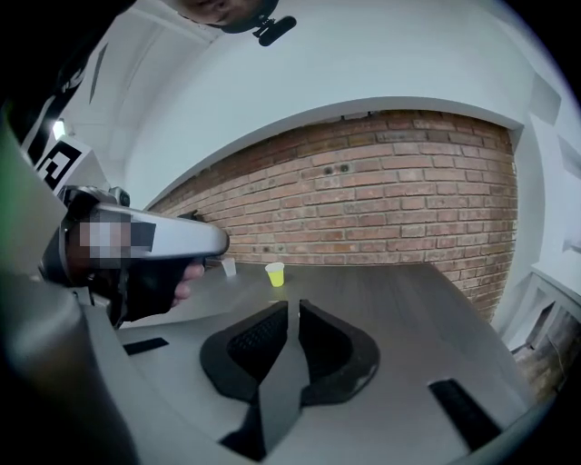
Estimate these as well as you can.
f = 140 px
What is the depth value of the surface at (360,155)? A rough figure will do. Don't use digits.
Forty-eight centimetres.

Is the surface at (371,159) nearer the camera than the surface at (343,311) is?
No.

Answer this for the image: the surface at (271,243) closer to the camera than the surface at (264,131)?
No.

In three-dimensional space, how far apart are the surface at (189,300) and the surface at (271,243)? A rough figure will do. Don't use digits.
Forty-seven centimetres.

